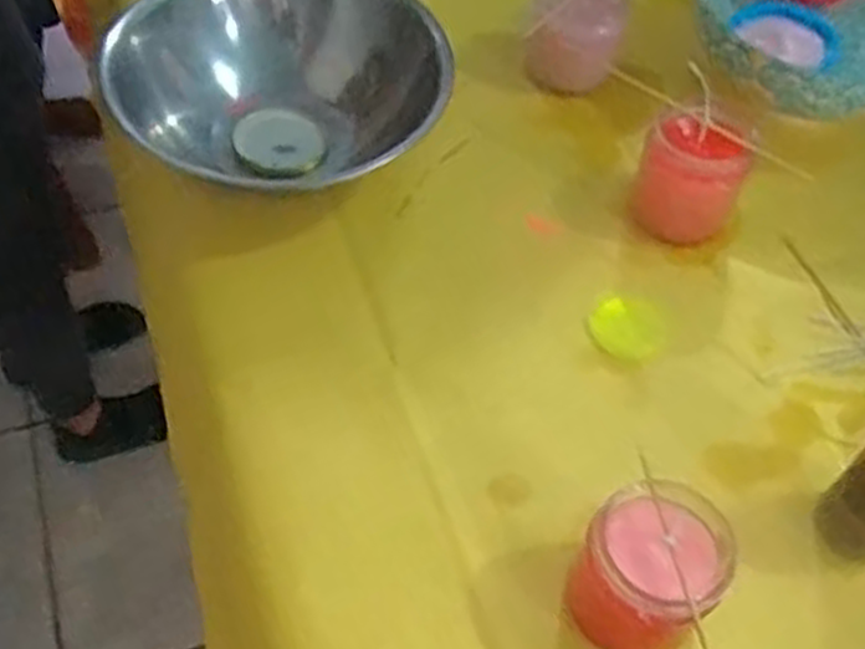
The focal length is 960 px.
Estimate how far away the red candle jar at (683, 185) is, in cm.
61.4
